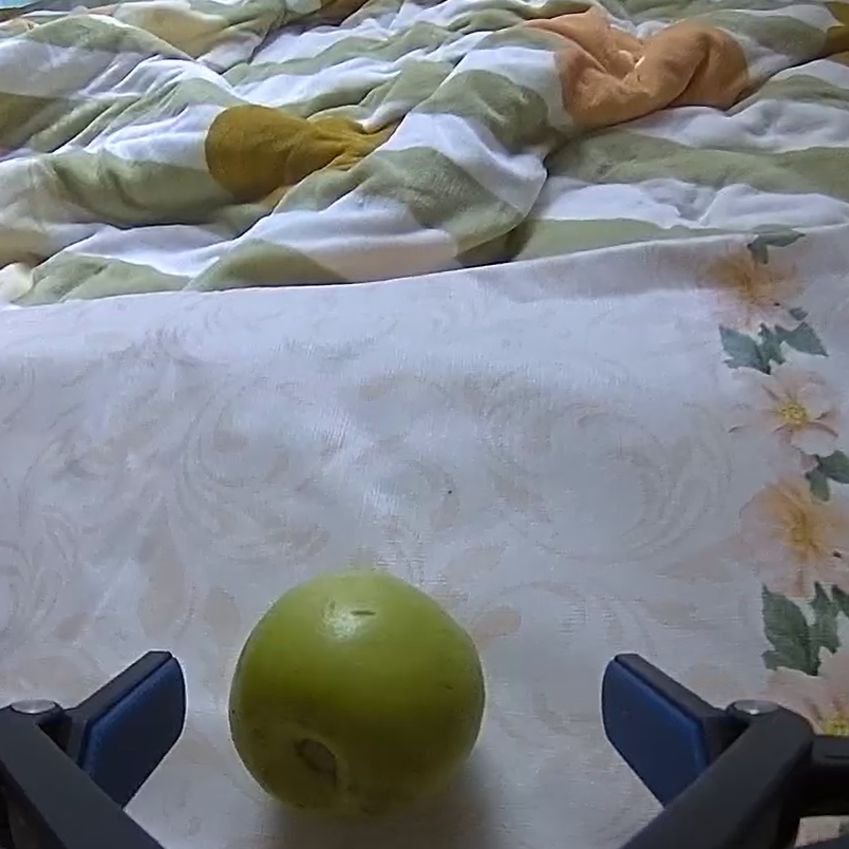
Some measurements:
Based on this photo, what's the distance between the round green apple at (358,691) and the cream floral cloth at (484,461)? Answer in m. 0.098 m
Determine whether the round green apple is narrower than 0.03 m. True or false? false
